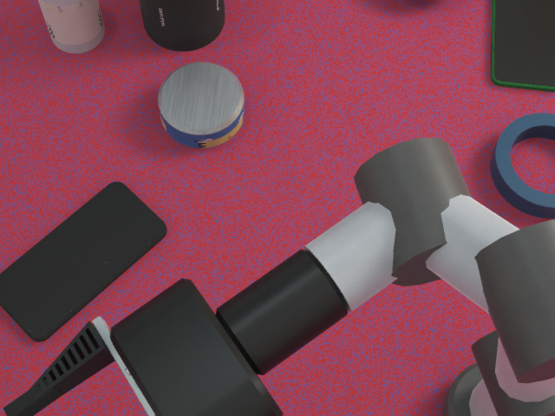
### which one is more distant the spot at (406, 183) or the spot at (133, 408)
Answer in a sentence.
When the spot at (406, 183) and the spot at (133, 408) are compared by camera distance, the farther is the spot at (133, 408).

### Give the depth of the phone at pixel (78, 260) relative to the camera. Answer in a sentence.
The range from the camera to the phone at pixel (78, 260) is 84.6 centimeters.

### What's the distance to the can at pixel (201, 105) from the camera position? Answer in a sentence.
From the lens, the can at pixel (201, 105) is about 89.0 centimeters away.

